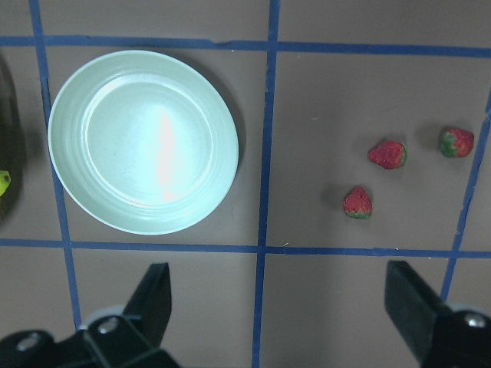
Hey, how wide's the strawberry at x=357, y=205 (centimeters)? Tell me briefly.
Approximately 3.0 cm.
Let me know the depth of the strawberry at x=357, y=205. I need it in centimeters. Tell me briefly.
Around 39.4 cm.
